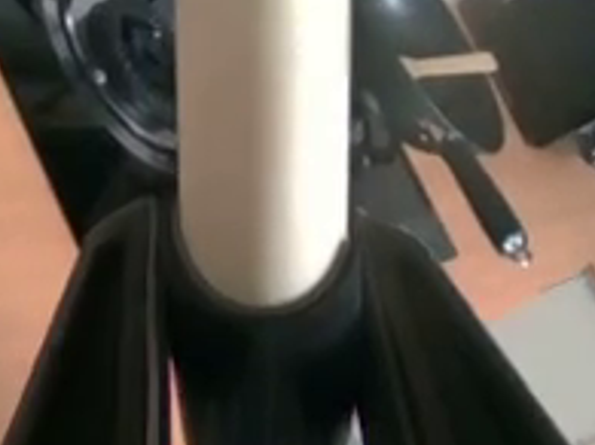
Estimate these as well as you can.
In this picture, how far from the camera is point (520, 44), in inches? Close to 76.5 in.
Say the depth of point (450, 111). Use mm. Depth: 1053 mm.
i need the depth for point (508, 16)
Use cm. About 195.1 cm from the camera.
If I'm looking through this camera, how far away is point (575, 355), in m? It's about 1.951 m away.
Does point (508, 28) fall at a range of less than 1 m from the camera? No
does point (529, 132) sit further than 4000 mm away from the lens No
